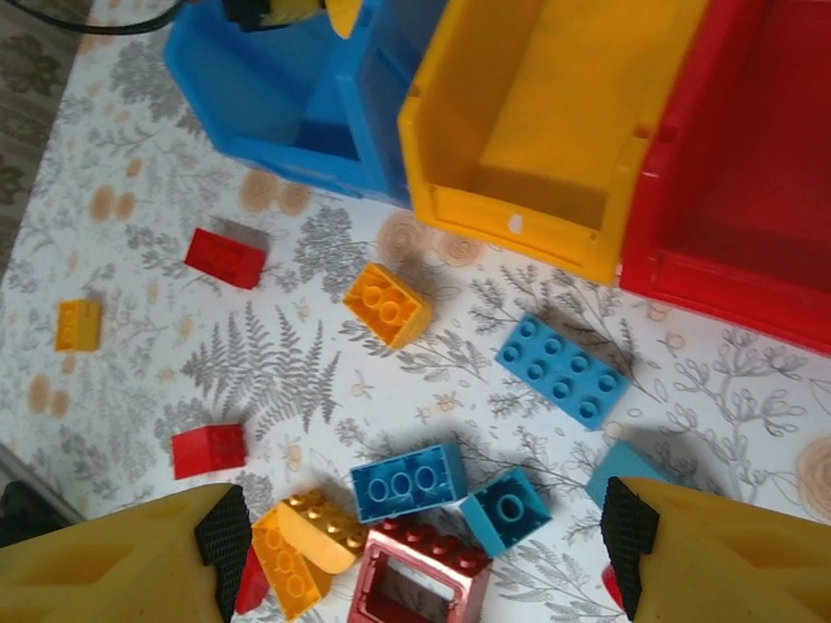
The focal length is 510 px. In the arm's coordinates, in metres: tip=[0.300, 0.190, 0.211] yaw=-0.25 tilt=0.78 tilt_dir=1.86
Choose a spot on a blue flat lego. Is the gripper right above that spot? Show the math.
Blue flat lego: pixel (562, 371)
Going straight down, the gripper lands at: (593, 447)
Offset right in the picture ≈ -0.009 m
Offset up in the picture ≈ 0.039 m
Picture right, in the arm's axes = (cos(yaw), sin(yaw)) = (cos(-0.25), sin(-0.25)) = (0.969, -0.247)
Picture up, in the arm's axes = (-sin(yaw), cos(yaw)) = (0.247, 0.969)
Move = offset right × picture right + offset up × picture up = -0.009 × (0.969, -0.247) + 0.039 × (0.247, 0.969) = (0.001, 0.040) m
Goal = tip + move = (0.300, 0.190) + (0.001, 0.040) = (0.301, 0.230) m
Length of the move = √(0.001² + 0.040²) = 0.040 m
Lined up (within 0.02 m)? 0.040 ≥ 0.02, so no
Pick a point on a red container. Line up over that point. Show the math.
Red container: pixel (727, 279)
Going straight down, the gripper lands at: (593, 447)
Offset right in the picture ≈ 0.067 m
Offset up in the picture ≈ 0.072 m
Picture right, in the arm's axes = (cos(yaw), sin(yaw)) = (cos(-0.25), sin(-0.25)) = (0.969, -0.247)
Picture up, in the arm's axes = (-sin(yaw), cos(yaw)) = (0.247, 0.969)
Move = offset right × picture right + offset up × picture up = 0.067 × (0.969, -0.247) + 0.072 × (0.247, 0.969) = (0.083, 0.053) m
Goal = tip + move = (0.300, 0.190) + (0.083, 0.053) = (0.383, 0.243) m
Length of the move = √(0.083² + 0.053²) = 0.098 m
Lined up already (within 0.02 m)? 0.098 ≥ 0.02, so no
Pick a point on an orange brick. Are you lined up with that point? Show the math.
Orange brick: pixel (386, 301)
Going straight down, the gripper lands at: (593, 447)
Offset right in the picture ≈ -0.108 m
Offset up in the picture ≈ 0.086 m
Picture right, in the arm's axes = (cos(yaw), sin(yaw)) = (cos(-0.25), sin(-0.25)) = (0.969, -0.247)
Picture up, in the arm's axes = (-sin(yaw), cos(yaw)) = (0.247, 0.969)
Move = offset right × picture right + offset up × picture up = -0.108 × (0.969, -0.247) + 0.086 × (0.247, 0.969) = (-0.083, 0.110) m
Goal = tip + move = (0.300, 0.190) + (-0.083, 0.110) = (0.217, 0.300) m
Length of the move = √((-0.083)² + 0.110²) = 0.138 m
Lined up (within 0.02 m)? 0.138 ≥ 0.02, so no
